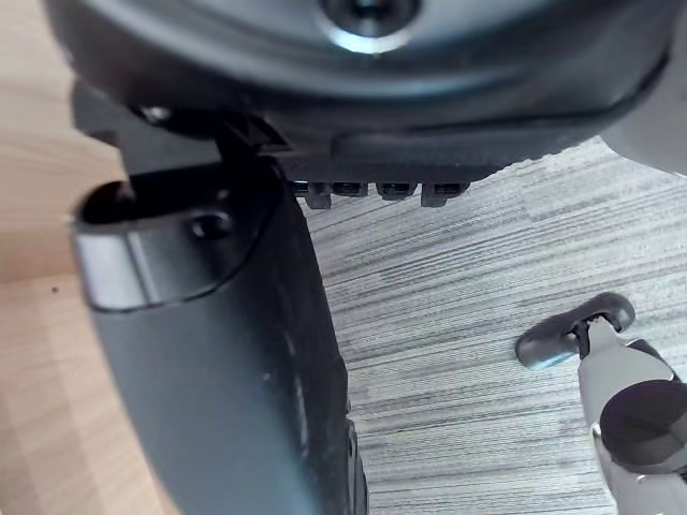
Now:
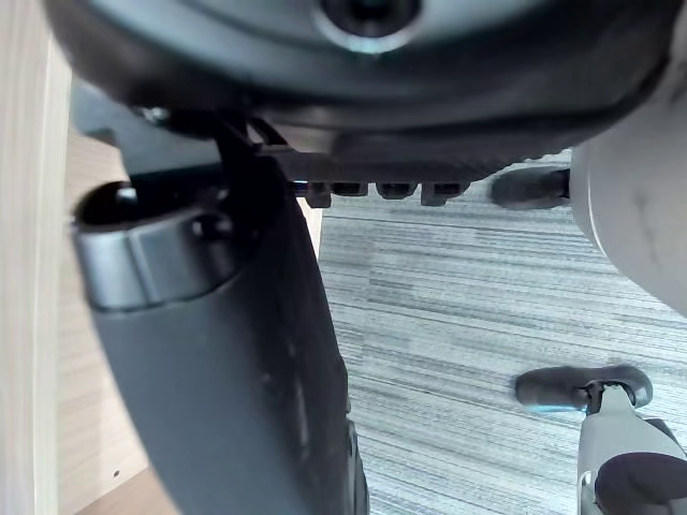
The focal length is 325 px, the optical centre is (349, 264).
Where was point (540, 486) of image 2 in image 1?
[526, 477]
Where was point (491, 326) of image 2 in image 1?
[424, 351]
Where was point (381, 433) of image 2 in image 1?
[379, 483]
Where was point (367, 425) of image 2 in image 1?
hidden
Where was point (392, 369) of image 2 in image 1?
[363, 421]
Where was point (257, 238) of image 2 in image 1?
on the gripper
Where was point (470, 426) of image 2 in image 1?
[447, 446]
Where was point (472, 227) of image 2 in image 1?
[374, 273]
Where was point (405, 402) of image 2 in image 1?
[386, 447]
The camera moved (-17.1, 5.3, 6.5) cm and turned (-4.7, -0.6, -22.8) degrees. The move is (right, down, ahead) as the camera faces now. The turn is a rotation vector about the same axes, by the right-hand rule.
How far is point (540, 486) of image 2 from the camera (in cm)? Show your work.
Match in image 1: (526, 477)
Lens distortion: small
Without the rotation = (526, 477) rotated by (4.7, 0.6, 22.8) degrees = (434, 491)
Disparity in x = 434 − 540 = -106 px
Pixels from centre = 434 − 349 = 85 px
Depth = (focal length × move right − pixels from centre × move ahead) ÷ disparity = (325 × (-17.1) − 85 × 6.5) ÷ (-106) = (-5557.5 − 552.5) ÷ (-106) = -6110 ÷ (-106) = 57.6 cm
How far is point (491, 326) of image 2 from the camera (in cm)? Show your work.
Match in image 1: (424, 351)
Lens distortion: small
Without the rotation = (424, 351) rotated by (4.7, 0.6, 22.8) degrees = (392, 346)
Disparity in x = 392 − 491 = -99 px
Pixels from centre = 392 − 349 = 43 px
Depth = (focal length × move right − pixels from centre × move ahead) ÷ disparity = (325 × (-17.1) − 43 × 6.5) ÷ (-99) = (-5557.5 − 279.5) ÷ (-99) = -5837 ÷ (-99) = 59.0 cm
